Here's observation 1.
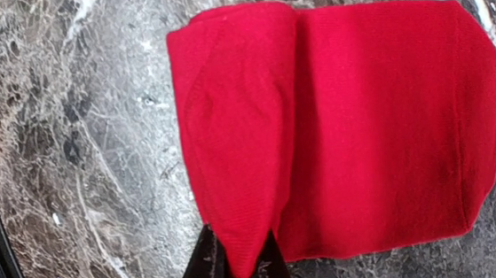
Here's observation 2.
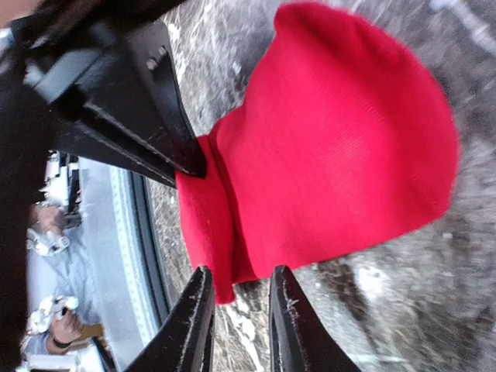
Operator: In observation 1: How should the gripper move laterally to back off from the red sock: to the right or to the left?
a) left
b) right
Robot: a
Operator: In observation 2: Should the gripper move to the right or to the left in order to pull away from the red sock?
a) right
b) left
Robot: b
